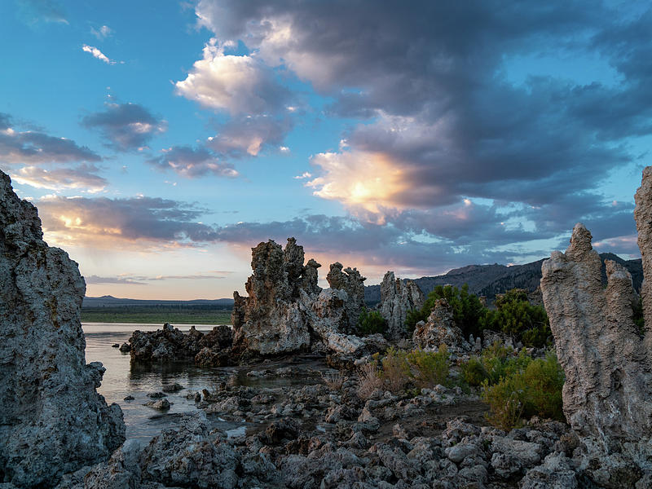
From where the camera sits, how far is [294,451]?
7547 millimetres

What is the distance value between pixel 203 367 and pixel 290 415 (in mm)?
13295

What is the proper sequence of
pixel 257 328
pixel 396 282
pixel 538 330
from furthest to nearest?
1. pixel 396 282
2. pixel 257 328
3. pixel 538 330

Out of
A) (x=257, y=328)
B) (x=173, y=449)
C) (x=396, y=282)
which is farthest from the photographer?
(x=396, y=282)

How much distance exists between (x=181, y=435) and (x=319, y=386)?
9.42m

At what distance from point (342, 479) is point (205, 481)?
1649 millimetres

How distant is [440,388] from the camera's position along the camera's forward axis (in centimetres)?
1184

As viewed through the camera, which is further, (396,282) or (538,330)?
(396,282)

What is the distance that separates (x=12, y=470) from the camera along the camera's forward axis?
5139mm

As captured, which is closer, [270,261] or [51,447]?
[51,447]

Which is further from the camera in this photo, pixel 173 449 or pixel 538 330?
pixel 538 330

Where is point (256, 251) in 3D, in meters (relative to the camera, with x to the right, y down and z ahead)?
(-4.32, 0.44, 27.79)

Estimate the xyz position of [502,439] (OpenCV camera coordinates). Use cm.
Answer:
(272, 301, 689)

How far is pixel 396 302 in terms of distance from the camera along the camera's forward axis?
102 feet

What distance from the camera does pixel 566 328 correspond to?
6.72 metres

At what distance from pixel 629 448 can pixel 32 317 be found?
8051 mm

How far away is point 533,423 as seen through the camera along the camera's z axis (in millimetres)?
7929

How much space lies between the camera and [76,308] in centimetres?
629

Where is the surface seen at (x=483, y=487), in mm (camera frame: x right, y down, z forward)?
(1924, 2968, 5449)

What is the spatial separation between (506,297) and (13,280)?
23.4 m

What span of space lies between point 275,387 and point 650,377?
1268 centimetres

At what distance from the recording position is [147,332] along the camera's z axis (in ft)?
92.5

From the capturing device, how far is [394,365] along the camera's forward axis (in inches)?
521
